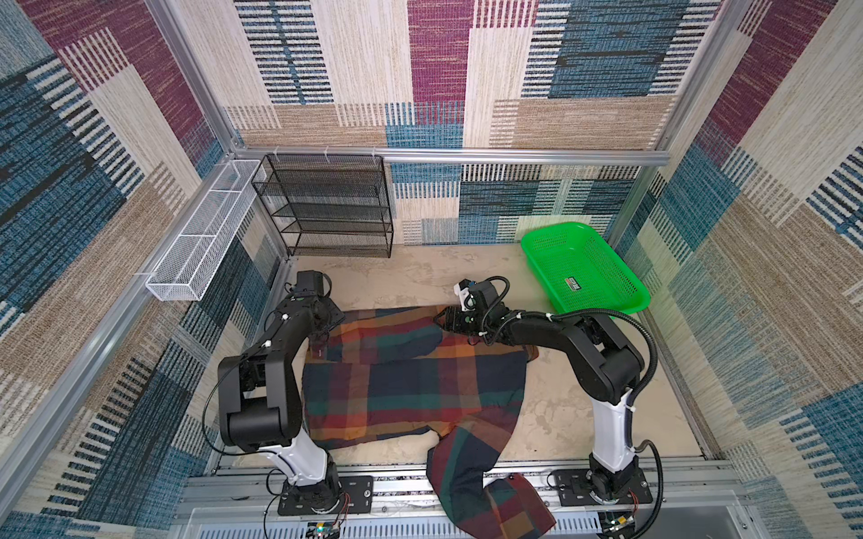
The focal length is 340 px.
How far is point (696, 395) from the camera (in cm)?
88.9
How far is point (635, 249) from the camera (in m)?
1.134
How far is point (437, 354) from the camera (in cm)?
96.4
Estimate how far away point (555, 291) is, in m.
0.986
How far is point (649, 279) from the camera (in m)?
1.067
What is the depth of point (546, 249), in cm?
119.2
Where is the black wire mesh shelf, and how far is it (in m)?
(320, 205), 1.128 m
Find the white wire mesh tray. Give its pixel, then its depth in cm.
(192, 262), 73.1 cm
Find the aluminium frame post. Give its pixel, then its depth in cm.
(660, 151), 96.3 cm
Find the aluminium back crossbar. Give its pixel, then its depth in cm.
(660, 156), 96.3 cm
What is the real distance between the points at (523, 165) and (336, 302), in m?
0.724
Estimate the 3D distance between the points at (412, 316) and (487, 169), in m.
0.504
